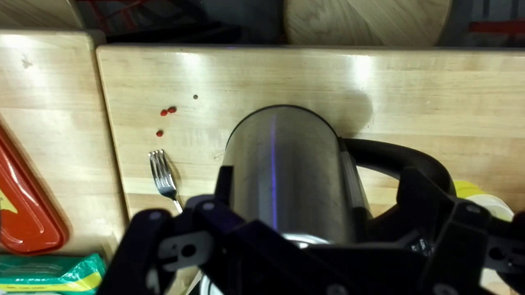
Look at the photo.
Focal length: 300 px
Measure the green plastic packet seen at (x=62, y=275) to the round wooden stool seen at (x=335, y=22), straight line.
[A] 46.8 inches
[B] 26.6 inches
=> B
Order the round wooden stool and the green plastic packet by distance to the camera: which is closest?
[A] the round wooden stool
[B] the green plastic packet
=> B
